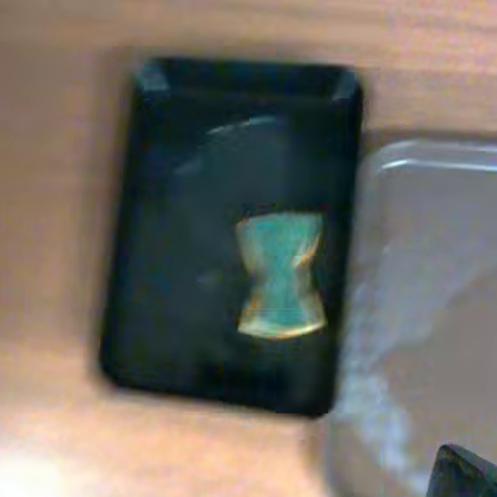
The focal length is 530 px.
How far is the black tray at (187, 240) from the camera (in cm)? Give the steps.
True size ≈ 26.9 cm
Opposite edges: (213, 400), (250, 61)
Size in the image = √((250 - 213)² + (400 - 61)²) = 341 px
Depth = focal length · true size / size in the image = 530 · 26.9 / 341 = 41.8 cm
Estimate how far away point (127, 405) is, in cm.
44.2
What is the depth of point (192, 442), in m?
0.431
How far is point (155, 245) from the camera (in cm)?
45.0
